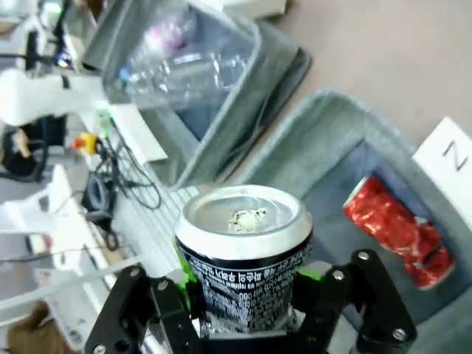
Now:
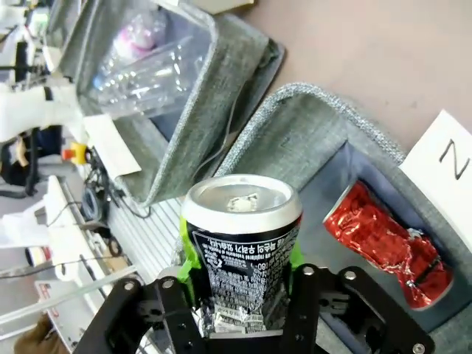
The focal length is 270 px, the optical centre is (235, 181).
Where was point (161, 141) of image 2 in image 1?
[186, 132]
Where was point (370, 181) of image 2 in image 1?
[383, 174]
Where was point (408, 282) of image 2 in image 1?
[414, 263]
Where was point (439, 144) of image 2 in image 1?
[443, 143]
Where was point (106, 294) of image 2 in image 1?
[109, 284]
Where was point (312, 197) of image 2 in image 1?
[331, 185]
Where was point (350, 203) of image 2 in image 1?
[366, 191]
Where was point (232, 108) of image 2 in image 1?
[264, 105]
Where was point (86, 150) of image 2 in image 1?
[97, 141]
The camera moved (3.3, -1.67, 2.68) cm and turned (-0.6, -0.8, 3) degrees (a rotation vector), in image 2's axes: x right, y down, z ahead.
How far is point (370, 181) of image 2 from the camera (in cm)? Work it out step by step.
In image 1: (383, 174)
Lens distortion: too large to triangulate
Estimated depth ≈ 22.5 cm
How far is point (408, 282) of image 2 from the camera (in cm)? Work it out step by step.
In image 1: (414, 263)
Lens distortion: too large to triangulate
Estimated depth ≈ 17.9 cm
